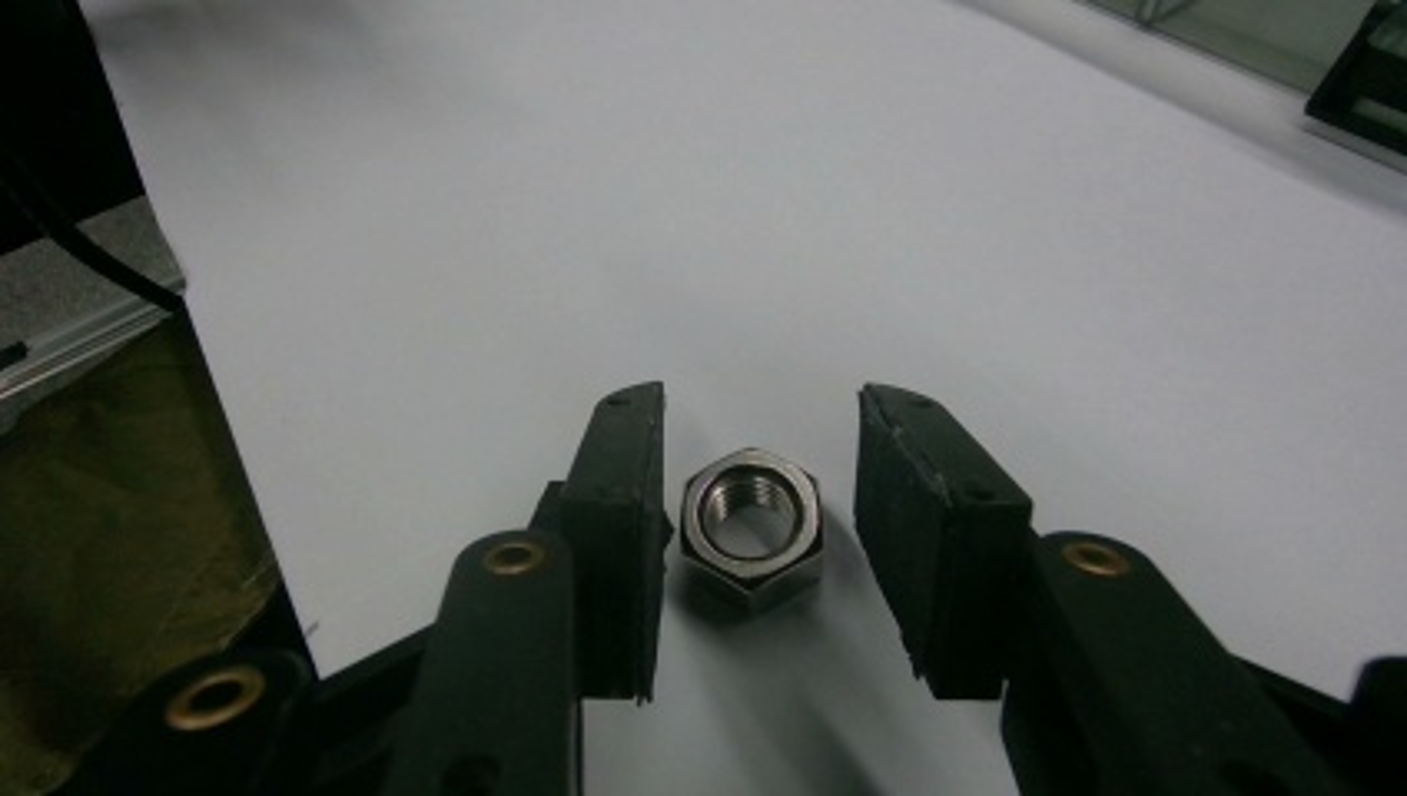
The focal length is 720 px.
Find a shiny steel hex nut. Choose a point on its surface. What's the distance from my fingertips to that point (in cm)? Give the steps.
Where the fingertips would meet: at (759, 439), depth: about 11.2 cm
Shiny steel hex nut: at (748, 479), depth: about 11.1 cm
Forward = object depth - fingertip depth = 11.1 - 11.2 = -0.1 cm
Right of the fingertips: about -0.2 cm
Down from the fingertips: about 0.6 cm
Straight-line distance = sqrt(forward^2 + right^2 + down^2) = sqrt((-0.1)^2 + (-0.2)^2 + 0.6^2) = 0.6 cm
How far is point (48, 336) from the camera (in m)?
1.05
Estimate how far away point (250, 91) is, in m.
0.22
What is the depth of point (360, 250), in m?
0.17
